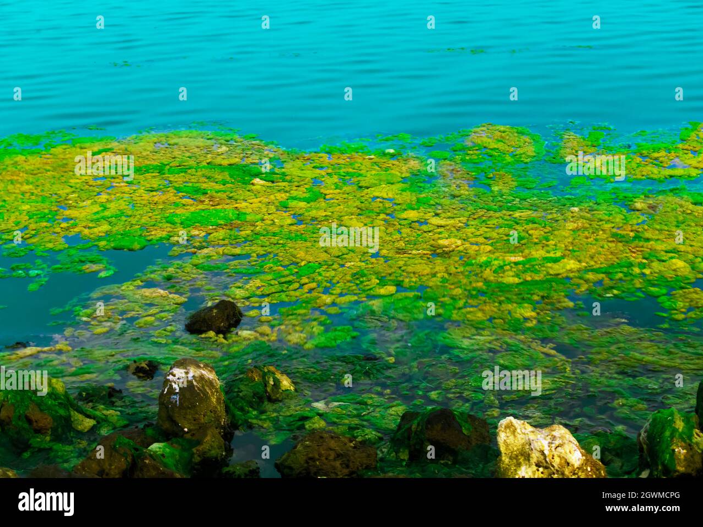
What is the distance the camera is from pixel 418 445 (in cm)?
829

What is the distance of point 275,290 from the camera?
492 inches

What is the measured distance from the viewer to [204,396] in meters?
8.80

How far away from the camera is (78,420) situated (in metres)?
9.10

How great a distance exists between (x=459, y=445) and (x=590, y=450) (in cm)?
140

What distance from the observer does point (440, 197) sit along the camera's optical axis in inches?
628

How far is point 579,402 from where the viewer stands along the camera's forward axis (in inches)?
368

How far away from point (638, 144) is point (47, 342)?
562 inches

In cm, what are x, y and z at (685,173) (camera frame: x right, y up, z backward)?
(729, 197, -1668)

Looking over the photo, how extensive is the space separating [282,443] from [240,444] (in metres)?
0.49

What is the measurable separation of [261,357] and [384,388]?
1.89 metres

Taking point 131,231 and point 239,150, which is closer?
point 131,231

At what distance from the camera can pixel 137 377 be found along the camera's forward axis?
10.2 meters

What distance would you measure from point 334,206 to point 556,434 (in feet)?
29.1

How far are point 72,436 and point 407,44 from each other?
24.9 metres

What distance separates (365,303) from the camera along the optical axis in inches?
473

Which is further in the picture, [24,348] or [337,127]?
[337,127]

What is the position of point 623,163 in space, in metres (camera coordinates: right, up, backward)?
(6.23, 2.29, -17.44)

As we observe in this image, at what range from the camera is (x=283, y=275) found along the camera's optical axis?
13.0m

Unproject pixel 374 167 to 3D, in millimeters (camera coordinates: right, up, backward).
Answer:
(540, 2232, -17783)
